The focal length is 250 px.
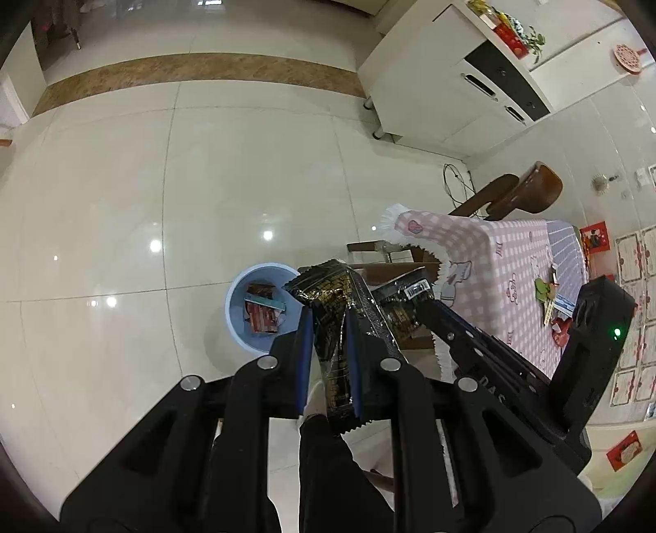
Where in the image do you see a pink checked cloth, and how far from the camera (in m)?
(513,254), 0.355 m

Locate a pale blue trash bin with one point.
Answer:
(238, 324)

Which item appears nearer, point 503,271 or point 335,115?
point 503,271

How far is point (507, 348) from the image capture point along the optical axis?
16.3cm

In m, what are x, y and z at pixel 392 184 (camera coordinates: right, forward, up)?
(0.332, 1.266, 0.359)

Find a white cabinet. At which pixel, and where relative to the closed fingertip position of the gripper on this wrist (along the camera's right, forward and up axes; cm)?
(443, 82), offset (49.7, 70.8, 77.9)

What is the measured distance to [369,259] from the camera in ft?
3.584

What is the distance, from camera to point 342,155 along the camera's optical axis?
3.813 ft

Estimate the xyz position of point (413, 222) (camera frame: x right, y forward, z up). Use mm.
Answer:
(147, 423, 53)

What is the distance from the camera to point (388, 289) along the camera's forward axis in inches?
7.76

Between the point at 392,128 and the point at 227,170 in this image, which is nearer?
the point at 227,170

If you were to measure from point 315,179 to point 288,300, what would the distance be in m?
0.534

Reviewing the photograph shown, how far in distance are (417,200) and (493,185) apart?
0.851 metres

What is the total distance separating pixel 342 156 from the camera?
3.818ft

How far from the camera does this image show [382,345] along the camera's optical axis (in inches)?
3.60

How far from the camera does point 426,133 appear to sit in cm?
127.7

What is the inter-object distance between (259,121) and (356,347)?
3.820 feet

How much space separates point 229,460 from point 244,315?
0.800m

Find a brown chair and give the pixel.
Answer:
(533,193)

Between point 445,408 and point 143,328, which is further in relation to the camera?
point 143,328

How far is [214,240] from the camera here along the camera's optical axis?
0.839 metres
